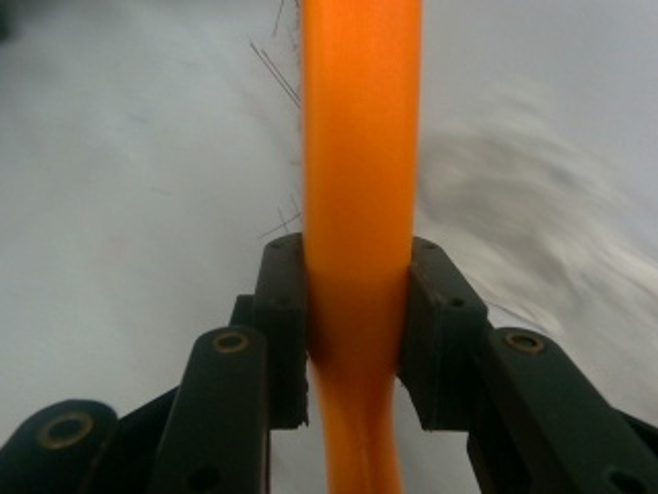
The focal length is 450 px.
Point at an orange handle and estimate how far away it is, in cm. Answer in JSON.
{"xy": [360, 56], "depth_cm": 7.9}
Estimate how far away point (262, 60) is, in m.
0.179
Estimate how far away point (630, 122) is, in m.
0.138
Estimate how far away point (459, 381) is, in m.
0.077
